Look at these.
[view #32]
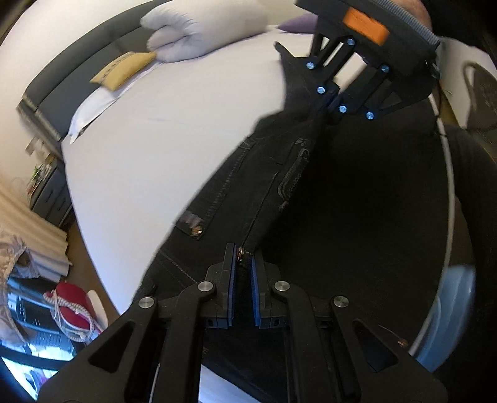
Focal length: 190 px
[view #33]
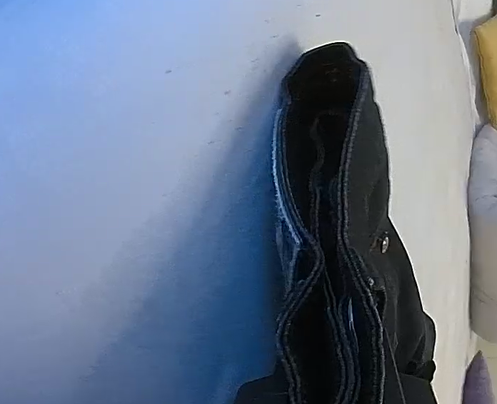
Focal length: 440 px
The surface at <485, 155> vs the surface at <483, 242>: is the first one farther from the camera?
yep
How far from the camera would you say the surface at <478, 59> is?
149.2 cm
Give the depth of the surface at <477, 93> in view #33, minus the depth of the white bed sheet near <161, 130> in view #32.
110.2 cm
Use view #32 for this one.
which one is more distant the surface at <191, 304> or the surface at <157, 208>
the surface at <157, 208>
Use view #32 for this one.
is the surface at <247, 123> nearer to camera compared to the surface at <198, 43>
yep
